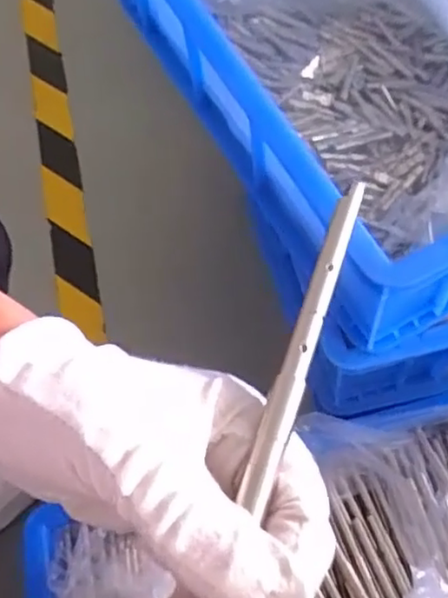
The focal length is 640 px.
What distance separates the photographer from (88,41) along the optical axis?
1107 mm

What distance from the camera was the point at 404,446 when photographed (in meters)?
0.500

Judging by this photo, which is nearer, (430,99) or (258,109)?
(258,109)

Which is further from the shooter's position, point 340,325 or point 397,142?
point 397,142

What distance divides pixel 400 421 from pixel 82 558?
0.862ft

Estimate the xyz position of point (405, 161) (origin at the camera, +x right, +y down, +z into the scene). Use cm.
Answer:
(13.0, -9.6, 44.7)

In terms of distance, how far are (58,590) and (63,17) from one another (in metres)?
0.937

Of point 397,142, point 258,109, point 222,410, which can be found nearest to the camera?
point 222,410

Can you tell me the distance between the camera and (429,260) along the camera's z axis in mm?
319

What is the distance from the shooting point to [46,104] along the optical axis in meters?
0.845

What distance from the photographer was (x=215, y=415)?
183mm

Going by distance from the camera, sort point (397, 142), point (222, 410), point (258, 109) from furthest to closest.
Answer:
point (397, 142) → point (258, 109) → point (222, 410)

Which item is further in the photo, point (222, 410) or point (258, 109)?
point (258, 109)

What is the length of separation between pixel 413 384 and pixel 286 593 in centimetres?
38.3

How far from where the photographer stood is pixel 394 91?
478 mm

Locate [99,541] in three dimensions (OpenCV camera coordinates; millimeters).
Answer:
(-91, 182, 474)

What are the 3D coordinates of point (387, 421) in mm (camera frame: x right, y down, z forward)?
(133, 100, 496)

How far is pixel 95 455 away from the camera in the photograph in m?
0.164

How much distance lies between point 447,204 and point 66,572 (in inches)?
14.67

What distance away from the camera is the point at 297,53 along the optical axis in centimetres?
50.3

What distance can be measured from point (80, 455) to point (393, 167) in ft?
1.138

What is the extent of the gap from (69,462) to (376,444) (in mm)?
375

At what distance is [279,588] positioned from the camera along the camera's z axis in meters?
0.143
